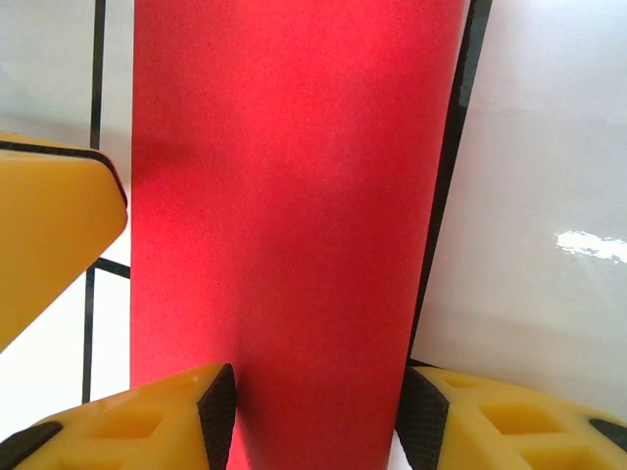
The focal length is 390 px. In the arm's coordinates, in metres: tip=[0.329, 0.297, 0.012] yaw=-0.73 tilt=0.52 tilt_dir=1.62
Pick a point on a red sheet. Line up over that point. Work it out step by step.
Red sheet: pixel (288, 117)
Where the gripper would land: (321, 381)
Error right in the picture ≈ -0.004 m
Error up in the picture ≈ 0.061 m
Picture right, in the arm's axes = (cos(yaw), sin(yaw)) = (cos(-0.73), sin(-0.73)) = (0.745, -0.667)
Picture up, in the arm's axes = (-sin(yaw), cos(yaw)) = (0.667, 0.745)
Move = error right × picture right + error up × picture up = -0.004 × (0.745, -0.667) + 0.061 × (0.667, 0.745) = (0.038, 0.048) m
Target = tip + move = (0.329, 0.297) + (0.038, 0.048) = (0.367, 0.345) m
Length of the move = √(0.038² + 0.048²) = 0.061 m
Lined up already (within 0.02 m)? 0.061 ≥ 0.02, so no
